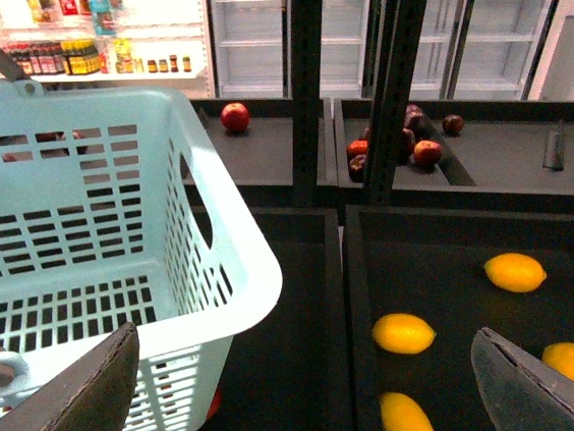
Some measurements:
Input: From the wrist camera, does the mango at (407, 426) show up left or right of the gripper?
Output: Right
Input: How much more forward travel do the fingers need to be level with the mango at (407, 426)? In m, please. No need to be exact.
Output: 0.22 metres
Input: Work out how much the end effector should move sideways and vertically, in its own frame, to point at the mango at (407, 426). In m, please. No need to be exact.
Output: 0.15 metres right, 0.34 metres down
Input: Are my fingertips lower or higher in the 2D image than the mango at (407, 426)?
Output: Higher
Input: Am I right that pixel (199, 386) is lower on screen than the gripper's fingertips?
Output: Yes
